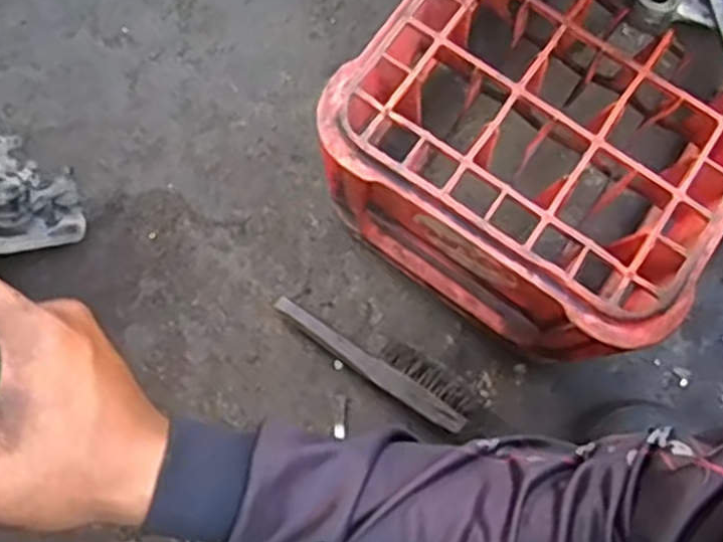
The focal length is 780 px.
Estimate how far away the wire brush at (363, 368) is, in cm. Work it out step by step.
Edge pixels: (274, 302), (464, 429)
Real span across the view ≈ 20.9 cm
Span in pixels = √((464 - 274)² + (429 - 302)²) = 229 px
Depth = focal length × real span / span in pixels = 780 × 20.9 / 229 = 71.2 cm
